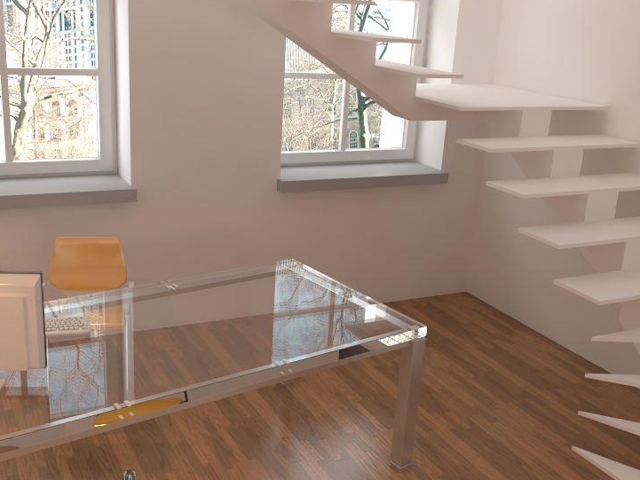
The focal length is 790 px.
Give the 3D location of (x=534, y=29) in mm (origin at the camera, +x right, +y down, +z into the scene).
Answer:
(1460, -1428, 5384)

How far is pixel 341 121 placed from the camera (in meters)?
5.75

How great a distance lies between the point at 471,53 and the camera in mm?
5651

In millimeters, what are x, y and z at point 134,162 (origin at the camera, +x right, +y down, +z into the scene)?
(-1121, -466, 4774)

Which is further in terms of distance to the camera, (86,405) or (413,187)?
(413,187)

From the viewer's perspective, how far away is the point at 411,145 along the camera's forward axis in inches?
238

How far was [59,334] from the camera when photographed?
326cm

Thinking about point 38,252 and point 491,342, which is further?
point 491,342

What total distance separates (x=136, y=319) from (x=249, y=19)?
2.20 m

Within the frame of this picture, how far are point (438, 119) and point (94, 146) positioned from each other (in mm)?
3231

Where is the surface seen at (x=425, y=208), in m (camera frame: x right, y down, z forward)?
(0.79, -0.24, 5.86)

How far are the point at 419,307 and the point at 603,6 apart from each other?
7.91 ft

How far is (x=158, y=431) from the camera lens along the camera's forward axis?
4.01m

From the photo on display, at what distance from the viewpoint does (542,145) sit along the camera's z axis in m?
4.36

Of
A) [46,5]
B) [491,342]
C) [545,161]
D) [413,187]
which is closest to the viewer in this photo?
[545,161]

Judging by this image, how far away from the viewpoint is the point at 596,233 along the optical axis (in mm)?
3995

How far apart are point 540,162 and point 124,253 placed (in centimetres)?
256

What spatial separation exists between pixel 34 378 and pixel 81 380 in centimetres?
17

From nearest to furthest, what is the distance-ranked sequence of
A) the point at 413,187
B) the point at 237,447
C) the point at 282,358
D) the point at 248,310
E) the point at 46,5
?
the point at 282,358 → the point at 248,310 → the point at 237,447 → the point at 413,187 → the point at 46,5

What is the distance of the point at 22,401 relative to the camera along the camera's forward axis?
2758mm

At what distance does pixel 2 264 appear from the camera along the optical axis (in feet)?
15.1

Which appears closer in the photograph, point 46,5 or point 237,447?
point 237,447

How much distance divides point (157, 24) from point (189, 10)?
21cm
